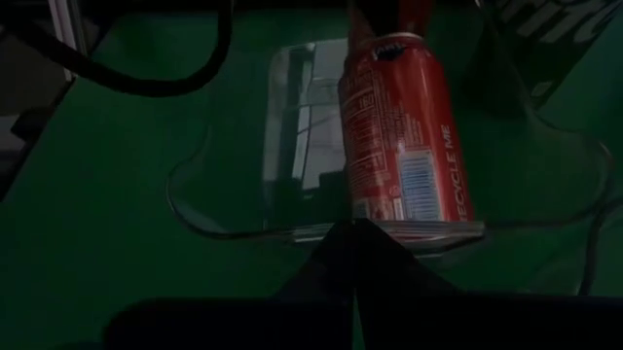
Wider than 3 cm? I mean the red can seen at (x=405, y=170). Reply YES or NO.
YES.
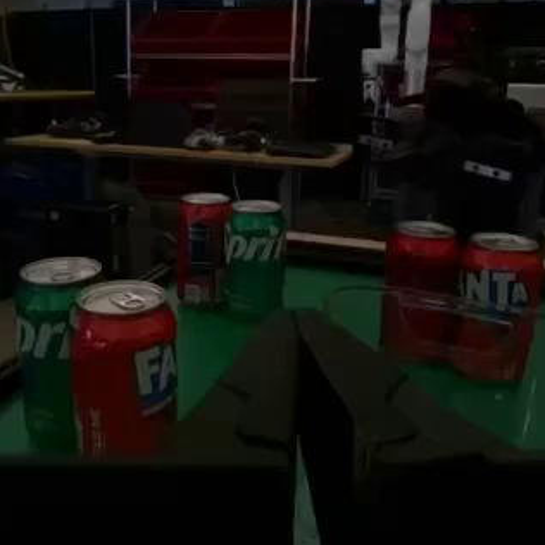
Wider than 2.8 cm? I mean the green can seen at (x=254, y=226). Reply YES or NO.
YES.
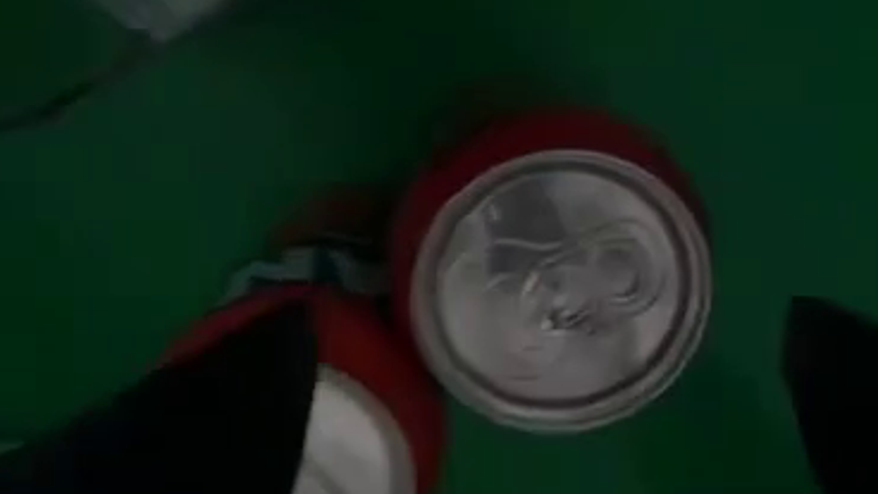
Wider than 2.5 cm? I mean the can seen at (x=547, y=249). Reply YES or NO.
YES.
